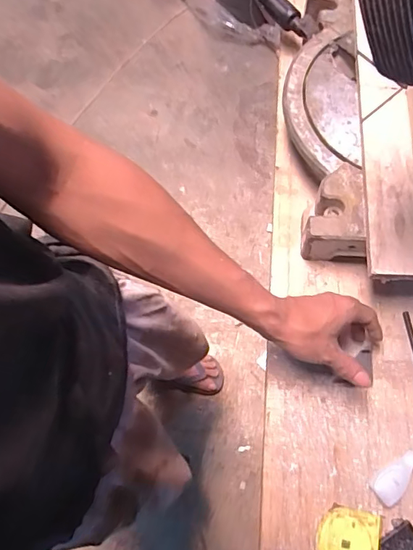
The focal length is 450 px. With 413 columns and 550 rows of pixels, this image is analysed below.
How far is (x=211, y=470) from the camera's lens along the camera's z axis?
1.300 meters

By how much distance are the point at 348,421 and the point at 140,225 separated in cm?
35.5

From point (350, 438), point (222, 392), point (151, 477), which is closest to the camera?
point (350, 438)

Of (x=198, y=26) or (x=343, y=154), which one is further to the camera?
(x=198, y=26)

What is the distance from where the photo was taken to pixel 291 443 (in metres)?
0.552

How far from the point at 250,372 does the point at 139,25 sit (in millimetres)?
1405

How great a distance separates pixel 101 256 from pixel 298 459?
0.332 metres

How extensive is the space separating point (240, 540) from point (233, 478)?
5.52 inches

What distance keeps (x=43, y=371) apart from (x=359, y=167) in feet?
1.417

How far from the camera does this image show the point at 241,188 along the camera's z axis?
1.532 meters

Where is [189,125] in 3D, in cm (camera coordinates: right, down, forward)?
(-4.5, -55.7, 162.8)

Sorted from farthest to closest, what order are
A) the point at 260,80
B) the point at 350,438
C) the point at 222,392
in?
the point at 260,80 → the point at 222,392 → the point at 350,438

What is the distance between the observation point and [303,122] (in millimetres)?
602

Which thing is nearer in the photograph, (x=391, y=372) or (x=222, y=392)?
(x=391, y=372)

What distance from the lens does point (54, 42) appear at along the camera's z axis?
181.5 cm

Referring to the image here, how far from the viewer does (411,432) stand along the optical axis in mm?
537

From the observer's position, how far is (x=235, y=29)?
65.42 inches

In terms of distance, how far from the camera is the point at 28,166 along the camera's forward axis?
34.6cm

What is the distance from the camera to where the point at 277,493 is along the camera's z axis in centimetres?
53.9

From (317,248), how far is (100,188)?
30.7 centimetres

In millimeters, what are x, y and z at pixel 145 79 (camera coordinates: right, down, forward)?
(-216, -764, 1722)

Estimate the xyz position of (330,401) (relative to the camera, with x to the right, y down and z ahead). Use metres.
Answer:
(0.159, 0.151, 0.560)

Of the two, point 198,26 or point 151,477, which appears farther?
point 198,26
